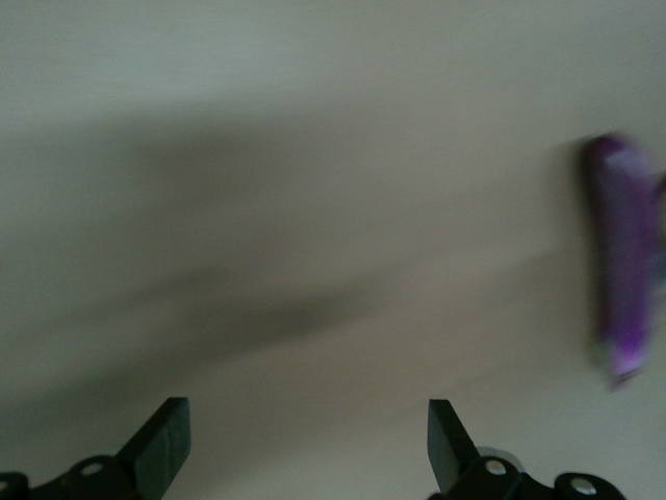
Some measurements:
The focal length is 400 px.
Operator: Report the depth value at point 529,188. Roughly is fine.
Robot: 0.28 m
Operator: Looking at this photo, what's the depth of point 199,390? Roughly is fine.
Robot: 0.25 m
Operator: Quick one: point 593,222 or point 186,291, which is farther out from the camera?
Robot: point 593,222
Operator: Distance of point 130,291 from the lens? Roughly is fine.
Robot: 0.22 m
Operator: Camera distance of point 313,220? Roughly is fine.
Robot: 0.24 m
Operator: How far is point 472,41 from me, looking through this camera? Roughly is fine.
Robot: 0.23 m
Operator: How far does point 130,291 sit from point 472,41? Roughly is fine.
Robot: 0.24 m
